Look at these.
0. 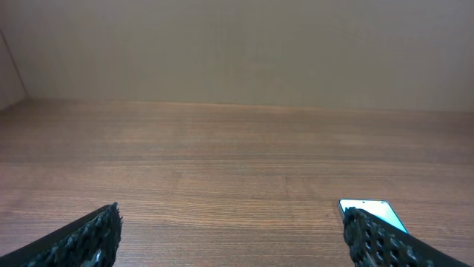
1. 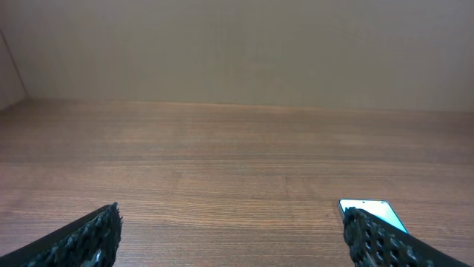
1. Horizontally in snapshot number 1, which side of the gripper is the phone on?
Right.
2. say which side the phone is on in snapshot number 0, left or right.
Right.
